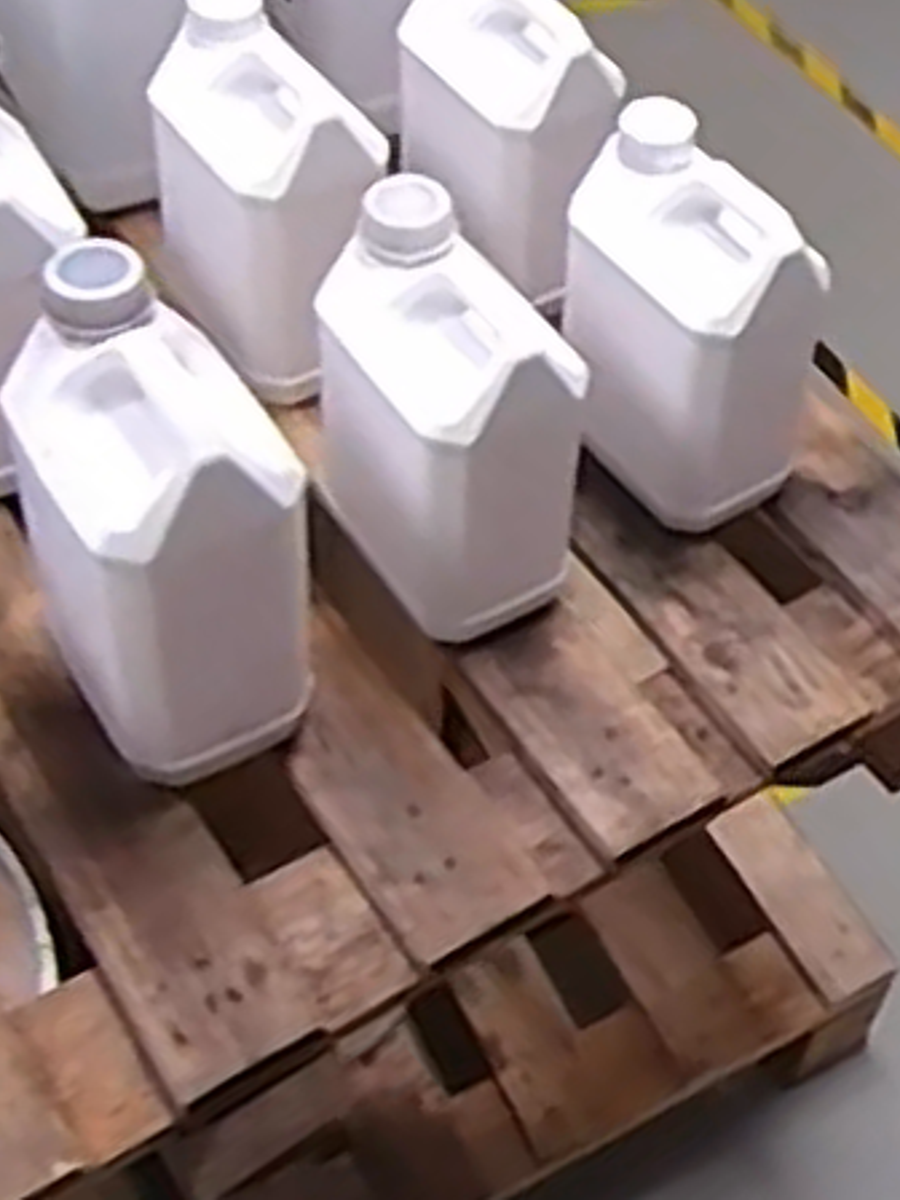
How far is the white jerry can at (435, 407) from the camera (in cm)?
97.0
